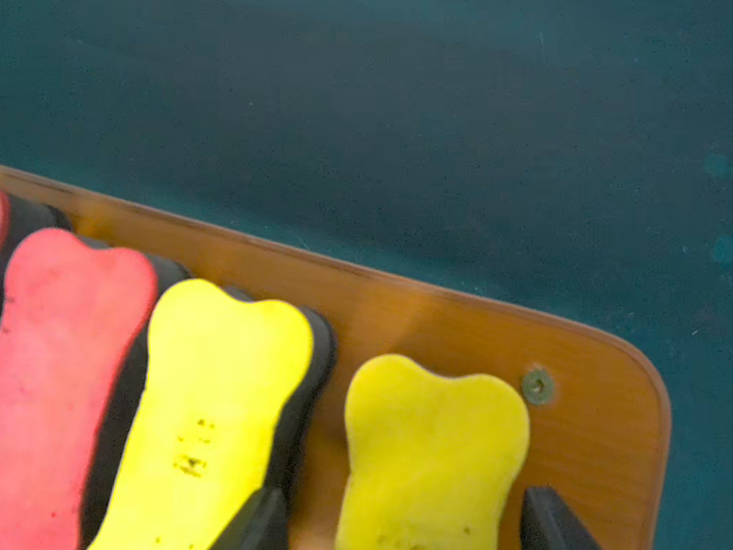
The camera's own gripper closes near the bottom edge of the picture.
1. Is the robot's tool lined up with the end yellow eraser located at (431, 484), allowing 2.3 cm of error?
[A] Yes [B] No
[A]
